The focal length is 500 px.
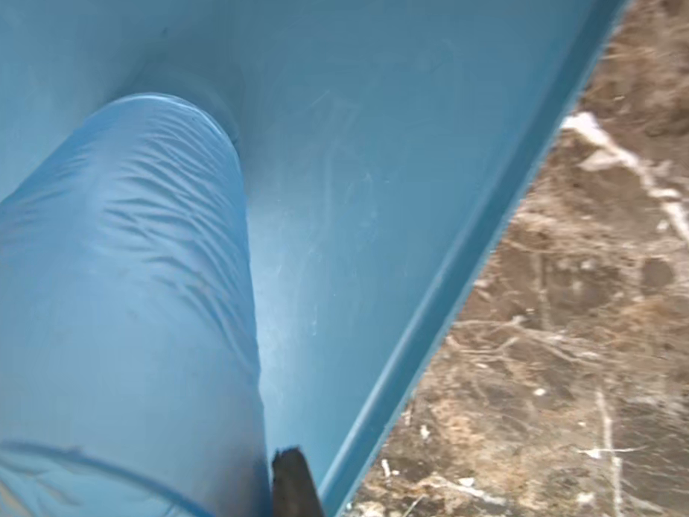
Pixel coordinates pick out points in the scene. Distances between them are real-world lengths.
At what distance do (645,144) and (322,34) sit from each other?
0.14 m

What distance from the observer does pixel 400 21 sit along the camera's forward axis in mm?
183

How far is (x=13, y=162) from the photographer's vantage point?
182mm

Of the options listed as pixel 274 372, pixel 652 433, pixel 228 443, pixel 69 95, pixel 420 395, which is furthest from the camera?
pixel 652 433

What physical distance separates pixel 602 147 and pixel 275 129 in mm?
134

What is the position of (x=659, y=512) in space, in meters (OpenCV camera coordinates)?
(0.156, 0.118, 0.304)

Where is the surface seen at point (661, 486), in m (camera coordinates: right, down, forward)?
(0.154, 0.104, 0.297)

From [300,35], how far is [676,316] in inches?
8.10

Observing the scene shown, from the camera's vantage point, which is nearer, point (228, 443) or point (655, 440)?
point (228, 443)

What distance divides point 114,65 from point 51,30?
0.03m

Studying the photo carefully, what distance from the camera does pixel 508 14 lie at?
0.19 metres

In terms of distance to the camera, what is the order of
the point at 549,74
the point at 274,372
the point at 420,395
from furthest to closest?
1. the point at 420,395
2. the point at 274,372
3. the point at 549,74

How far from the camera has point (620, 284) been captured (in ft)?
0.81

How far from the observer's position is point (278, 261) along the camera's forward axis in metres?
0.21

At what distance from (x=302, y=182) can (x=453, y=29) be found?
0.258 ft

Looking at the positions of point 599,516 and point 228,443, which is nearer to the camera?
point 228,443

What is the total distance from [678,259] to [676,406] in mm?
74

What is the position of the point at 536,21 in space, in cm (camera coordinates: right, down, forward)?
(6.9, -8.3, 19.1)

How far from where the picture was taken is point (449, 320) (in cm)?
22.7

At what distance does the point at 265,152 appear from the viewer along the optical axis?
0.20 m

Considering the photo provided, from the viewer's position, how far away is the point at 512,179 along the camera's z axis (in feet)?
0.69

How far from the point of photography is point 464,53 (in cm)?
19.2
